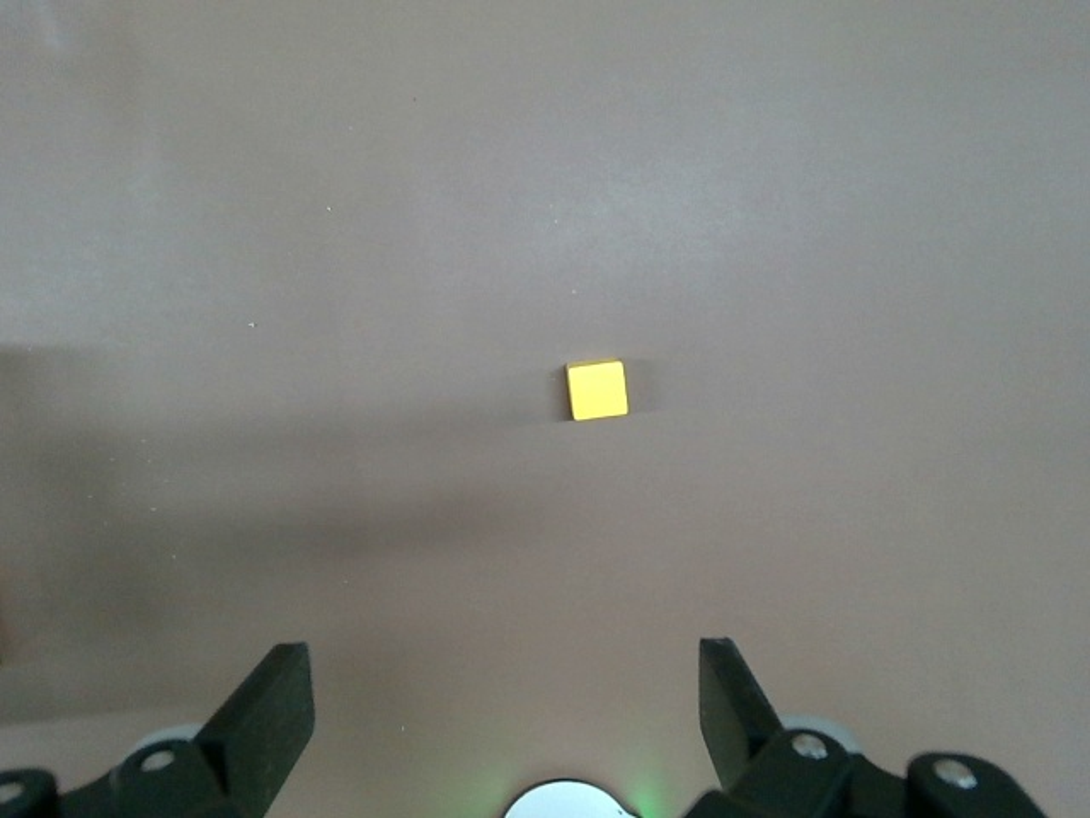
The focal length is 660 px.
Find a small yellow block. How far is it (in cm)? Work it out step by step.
Position in the image: (596, 382)
Opposite edges: (569, 392), (625, 386)
Size in the image = √((625 - 569)² + (392 - 386)²) = 56 px
Physical size ≈ 5.3 cm
Depth = focal length × physical size / size in the image = 660 × 5.3 / 56 = 62.5 cm
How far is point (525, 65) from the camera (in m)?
0.600
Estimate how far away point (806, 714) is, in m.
0.717
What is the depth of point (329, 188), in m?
0.618
